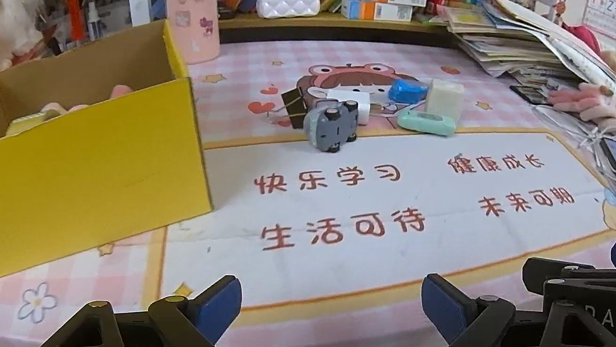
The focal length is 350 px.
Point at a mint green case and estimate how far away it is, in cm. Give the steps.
Location: (426, 123)
Endpoints: (397, 116), (455, 129)
Apparent span = √((455 − 397)² + (129 − 116)²) = 59 px
Physical span ≈ 6.9 cm
Depth = focal length × physical span / apparent span = 350 × 6.9 / 59 = 40.9 cm
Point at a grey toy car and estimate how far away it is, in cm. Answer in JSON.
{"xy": [332, 127], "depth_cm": 33.7}
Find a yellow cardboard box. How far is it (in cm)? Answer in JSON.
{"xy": [82, 162], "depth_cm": 19.0}
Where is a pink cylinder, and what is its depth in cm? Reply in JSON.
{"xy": [193, 13], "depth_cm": 47.1}
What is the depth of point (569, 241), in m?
0.282
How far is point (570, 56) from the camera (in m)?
0.479
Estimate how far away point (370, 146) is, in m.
0.368
